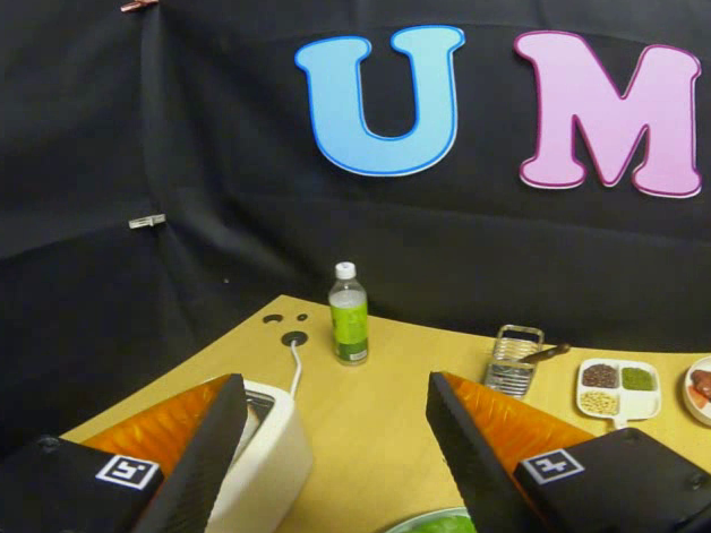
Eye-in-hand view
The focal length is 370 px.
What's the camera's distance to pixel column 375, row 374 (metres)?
roughly 0.617 meters

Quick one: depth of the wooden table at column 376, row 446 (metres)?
roughly 0.466 meters

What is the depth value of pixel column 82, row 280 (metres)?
roughly 0.704 meters

